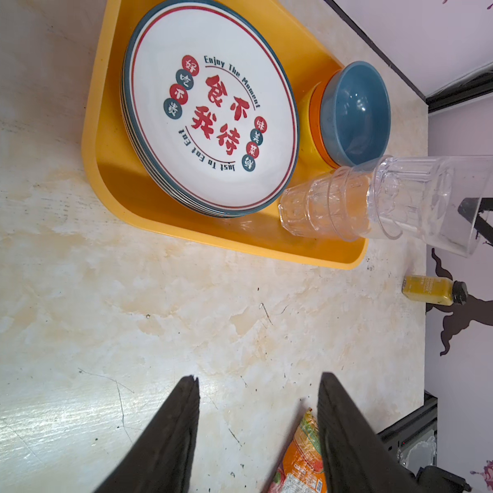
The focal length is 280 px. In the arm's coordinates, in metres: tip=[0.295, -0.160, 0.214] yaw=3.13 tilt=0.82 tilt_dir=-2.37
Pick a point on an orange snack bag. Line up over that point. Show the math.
Orange snack bag: at (298, 476)
Going straight down, the gripper lands at: (116, 309)
Error right in the picture ≈ 0.216 m
Error up in the picture ≈ -0.219 m
Picture right, in the arm's axes = (cos(yaw), sin(yaw)) = (cos(3.13), sin(3.13)) = (-1.000, 0.012)
Picture up, in the arm's axes = (-sin(yaw), cos(yaw)) = (-0.012, -1.000)
Move = error right * picture right + error up * picture up = 0.216 * (-1.000, 0.012) + (-0.219) * (-0.012, -1.000) = (-0.213, 0.222) m
Goal = tip + move = (0.295, -0.160) + (-0.213, 0.222) = (0.082, 0.062) m
Distance to move = sqrt((-0.213)^2 + 0.222^2) = 0.308 m
Lined up before the move (within 0.02 m)? 0.308 >= 0.02, so no
